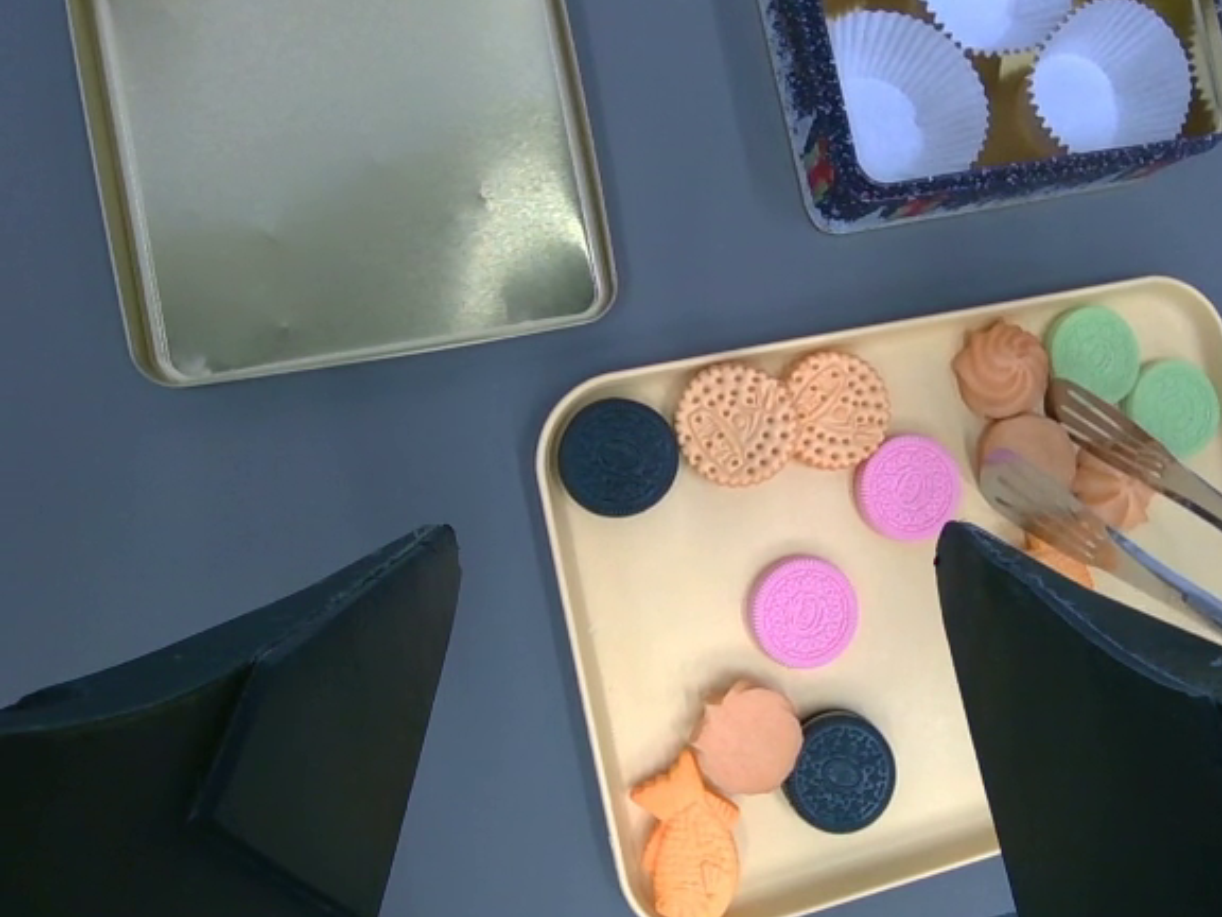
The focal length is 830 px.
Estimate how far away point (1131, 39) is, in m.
0.351
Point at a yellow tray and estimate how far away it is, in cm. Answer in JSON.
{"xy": [637, 586], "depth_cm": 32.6}
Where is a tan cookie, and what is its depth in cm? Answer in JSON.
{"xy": [1030, 444], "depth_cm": 34.5}
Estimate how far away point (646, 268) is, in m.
0.335
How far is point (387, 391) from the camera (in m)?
0.316
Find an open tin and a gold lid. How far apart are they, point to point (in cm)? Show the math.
Open tin: pixel (934, 204), depth ≈ 33.2 cm
Gold lid: pixel (340, 141), depth ≈ 31.7 cm
Gap in the image plane ≈ 23.4 cm
Depth gap = 33.2 - 31.7 = 1.5 cm
Distance = √(gap in the image plane² + depth gap²) = √(23.4² + 1.5²) = 23.4 cm
